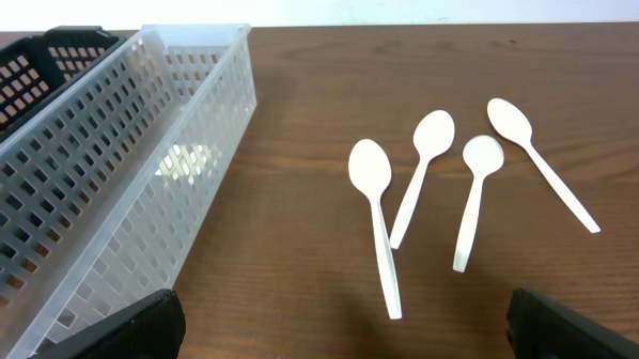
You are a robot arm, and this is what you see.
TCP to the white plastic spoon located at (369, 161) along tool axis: 24.3 centimeters
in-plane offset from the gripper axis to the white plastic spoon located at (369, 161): 2.7 centimeters to the right, then 4.2 centimeters down
